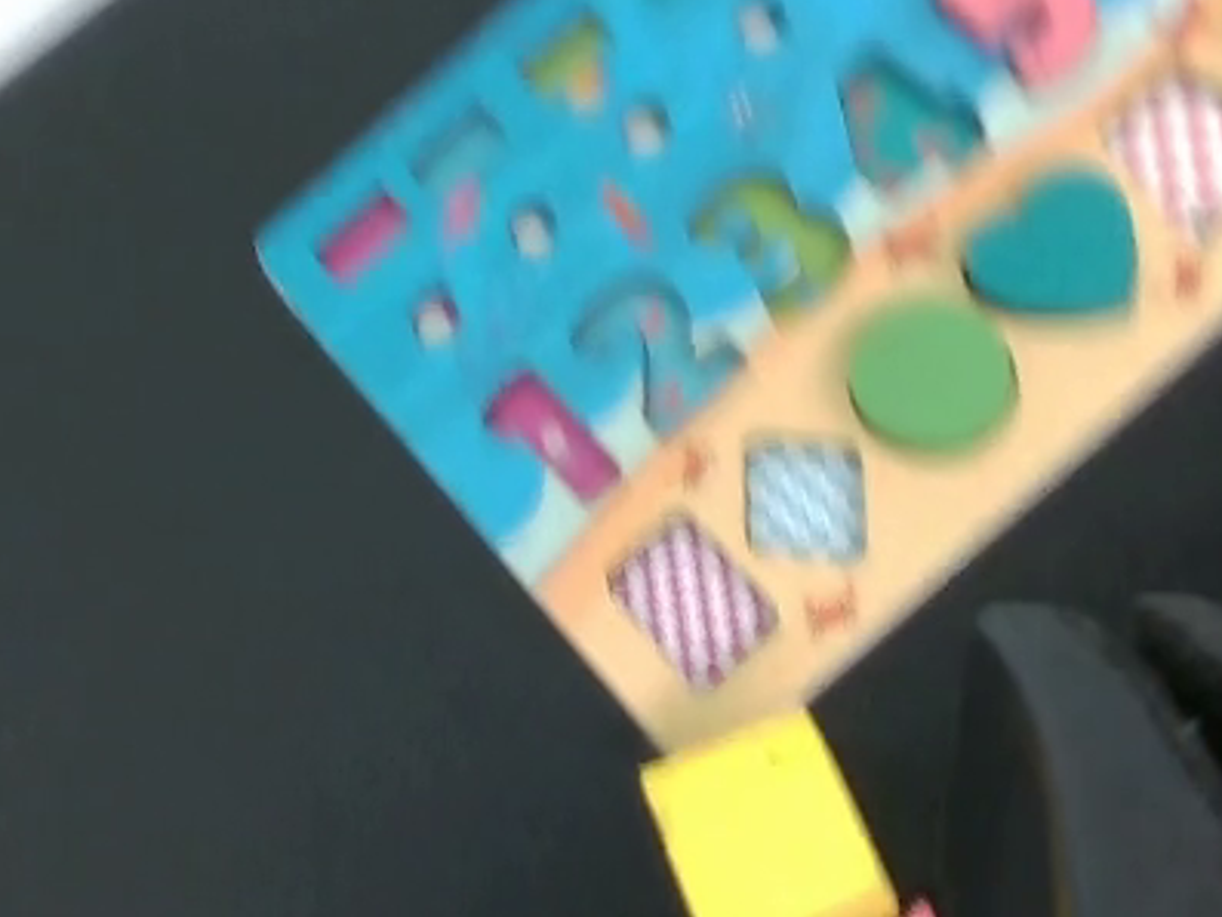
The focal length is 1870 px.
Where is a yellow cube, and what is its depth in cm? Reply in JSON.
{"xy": [767, 841], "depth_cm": 36.2}
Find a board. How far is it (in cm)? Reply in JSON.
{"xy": [629, 140], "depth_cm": 49.5}
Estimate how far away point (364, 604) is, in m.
0.453
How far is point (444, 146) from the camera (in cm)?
51.4
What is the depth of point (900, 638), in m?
0.405
